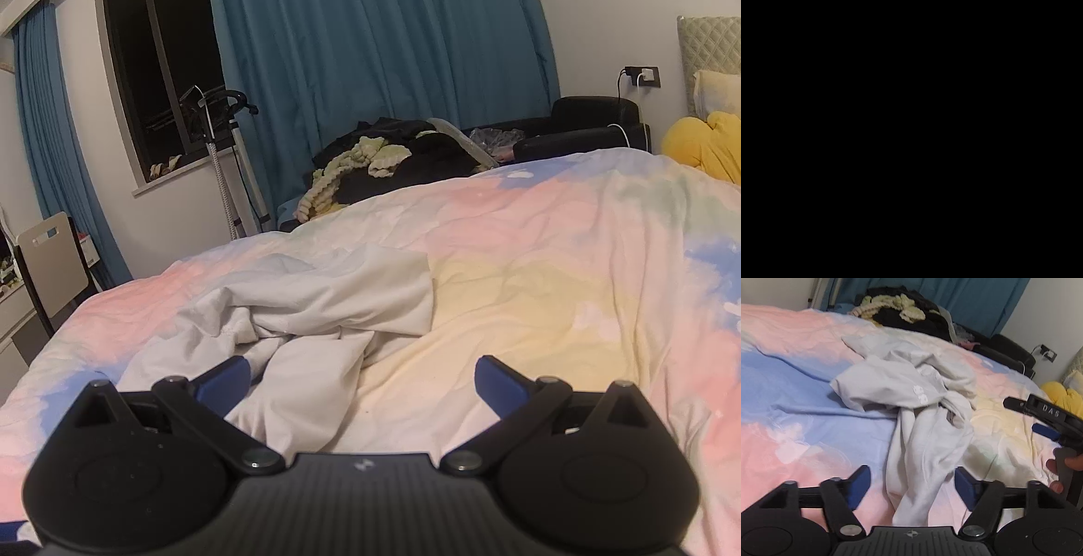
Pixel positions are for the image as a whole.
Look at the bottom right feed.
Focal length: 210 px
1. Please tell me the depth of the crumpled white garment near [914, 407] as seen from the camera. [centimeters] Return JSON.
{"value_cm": 29.2}
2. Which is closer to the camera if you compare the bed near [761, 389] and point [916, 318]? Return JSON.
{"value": "bed near [761, 389]"}
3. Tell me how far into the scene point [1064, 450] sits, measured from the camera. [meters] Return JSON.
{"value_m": 0.222}
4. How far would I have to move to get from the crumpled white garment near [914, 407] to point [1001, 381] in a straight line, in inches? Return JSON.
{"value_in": 22.7}
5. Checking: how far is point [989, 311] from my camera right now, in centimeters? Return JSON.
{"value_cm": 176.8}
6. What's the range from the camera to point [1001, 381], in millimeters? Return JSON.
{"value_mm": 743}
